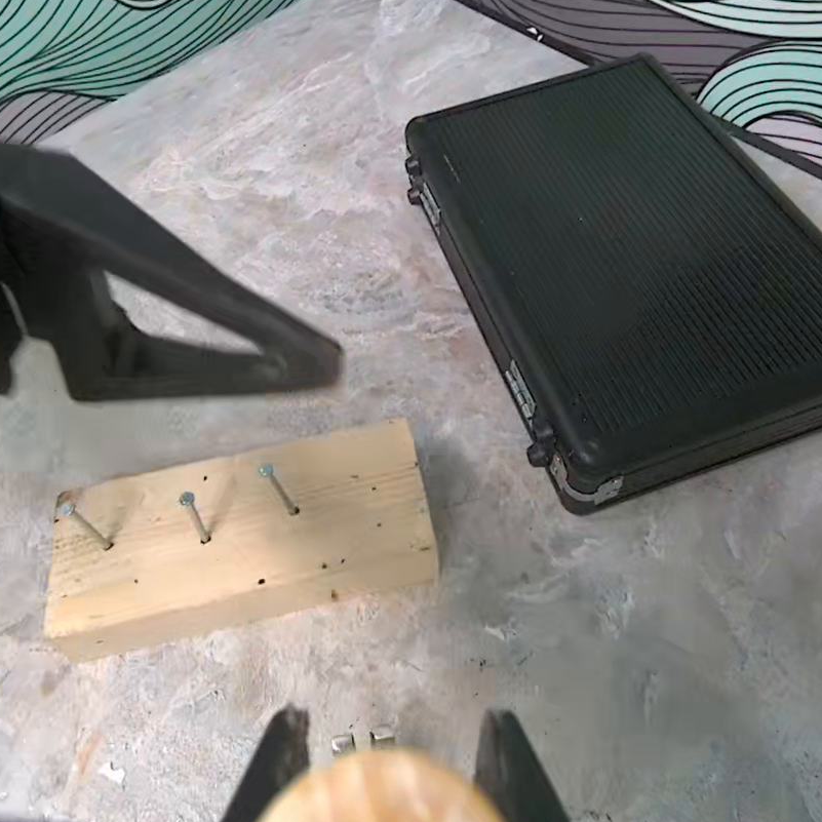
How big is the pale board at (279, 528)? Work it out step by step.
Real size ≈ 20.3 cm
Edges: (49, 581), (425, 496)
Size in pixels = √((425 - 49)² + (581 - 496)²) = 385 px
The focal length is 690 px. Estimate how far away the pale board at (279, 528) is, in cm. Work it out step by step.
Distance = focal length × real size / size in pixels = 690 × 20.3 / 385 = 36.4 cm
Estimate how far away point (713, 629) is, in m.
0.365
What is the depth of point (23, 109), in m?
0.688
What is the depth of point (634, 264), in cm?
43.1
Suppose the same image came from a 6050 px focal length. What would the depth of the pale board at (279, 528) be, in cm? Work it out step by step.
Distance = focal length × real size / size in pixels = 6050 × 20.3 / 385 = 319.0 cm
